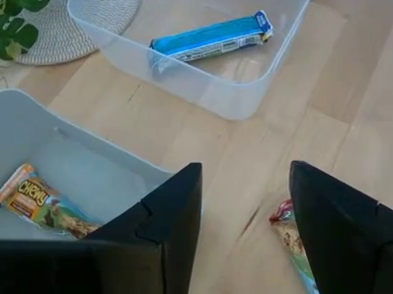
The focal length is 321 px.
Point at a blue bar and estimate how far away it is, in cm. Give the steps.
Location: (211, 38)
Edge pixels: (208, 26), (216, 55)
Size in pixels = sqrt((216 - 208)^2 + (55 - 26)^2) = 30 px
Real size: about 3.1 cm
Distance = focal length * real size / size in pixels = 321 * 3.1 / 30 = 33.2 cm
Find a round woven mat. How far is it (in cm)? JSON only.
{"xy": [63, 30], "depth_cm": 37.7}
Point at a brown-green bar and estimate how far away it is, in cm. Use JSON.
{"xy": [36, 200], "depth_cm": 27.3}
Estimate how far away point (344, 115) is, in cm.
31.3
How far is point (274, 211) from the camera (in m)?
0.28
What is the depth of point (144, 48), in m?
0.26
